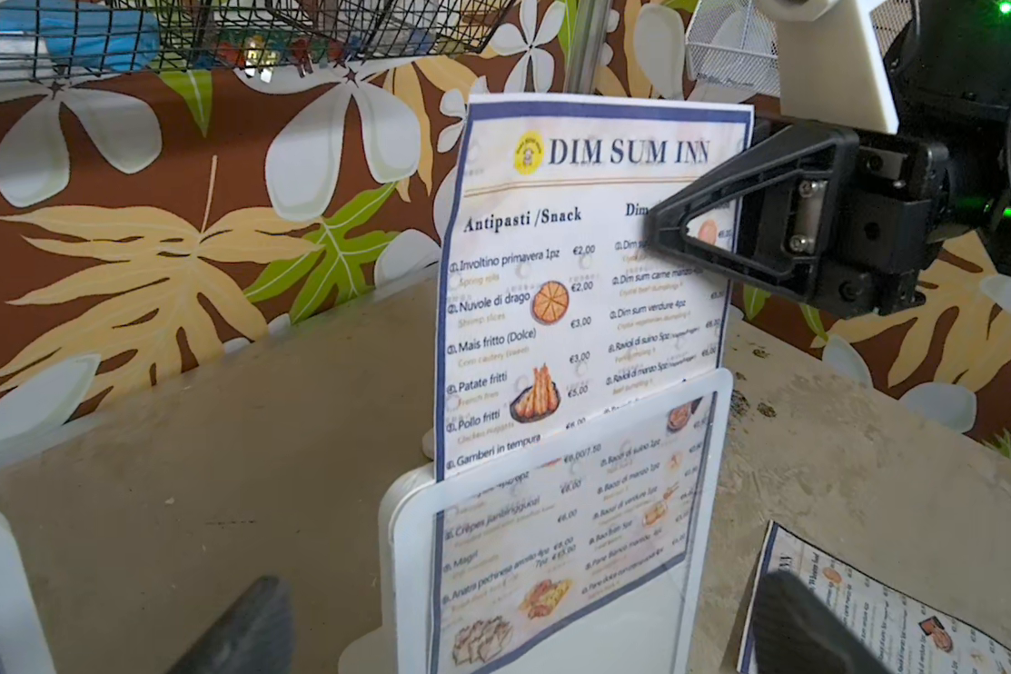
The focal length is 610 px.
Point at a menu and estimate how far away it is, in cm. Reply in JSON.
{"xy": [572, 323], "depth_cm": 21.3}
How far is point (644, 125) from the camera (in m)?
0.208
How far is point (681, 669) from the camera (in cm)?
33.2
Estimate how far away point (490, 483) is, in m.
0.207
